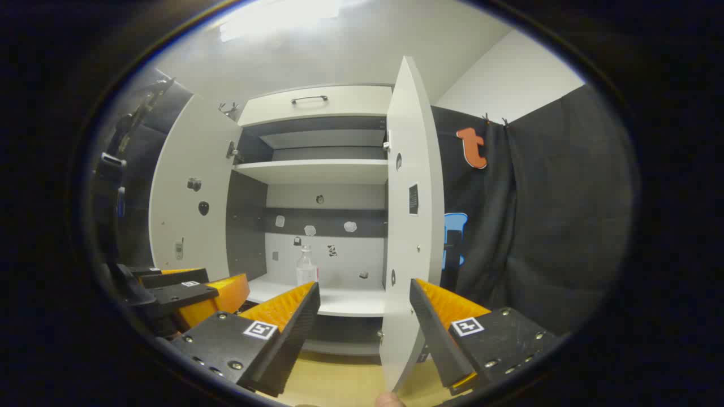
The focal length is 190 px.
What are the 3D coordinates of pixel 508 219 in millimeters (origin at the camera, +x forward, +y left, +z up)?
(753, -778, -72)

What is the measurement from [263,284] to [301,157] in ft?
1.90

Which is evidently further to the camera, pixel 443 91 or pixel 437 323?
pixel 443 91

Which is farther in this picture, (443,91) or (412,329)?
(443,91)

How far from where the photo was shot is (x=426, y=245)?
0.590 feet

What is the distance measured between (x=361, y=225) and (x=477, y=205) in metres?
0.60

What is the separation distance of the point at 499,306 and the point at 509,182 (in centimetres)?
82.9

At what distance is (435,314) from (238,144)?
647mm

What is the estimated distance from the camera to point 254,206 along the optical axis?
1.905ft

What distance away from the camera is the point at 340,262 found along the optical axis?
2.247ft

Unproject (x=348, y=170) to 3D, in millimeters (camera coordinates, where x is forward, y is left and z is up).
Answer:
(513, 46, 121)

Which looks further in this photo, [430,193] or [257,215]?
[257,215]

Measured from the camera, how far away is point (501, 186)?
77.0 cm

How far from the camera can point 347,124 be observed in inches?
20.42

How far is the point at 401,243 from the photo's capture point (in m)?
0.29

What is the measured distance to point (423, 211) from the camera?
0.19 metres

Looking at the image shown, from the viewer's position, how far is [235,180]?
1.513 ft

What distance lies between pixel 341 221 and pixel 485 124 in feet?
3.53

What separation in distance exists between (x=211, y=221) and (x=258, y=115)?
40.6 cm

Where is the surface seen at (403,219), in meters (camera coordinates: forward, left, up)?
(0.283, -0.063, -0.021)

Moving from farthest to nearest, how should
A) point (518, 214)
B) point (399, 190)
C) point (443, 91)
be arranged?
1. point (443, 91)
2. point (518, 214)
3. point (399, 190)

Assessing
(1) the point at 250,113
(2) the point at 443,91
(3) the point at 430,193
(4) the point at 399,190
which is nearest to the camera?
(3) the point at 430,193

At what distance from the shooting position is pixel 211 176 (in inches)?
13.48
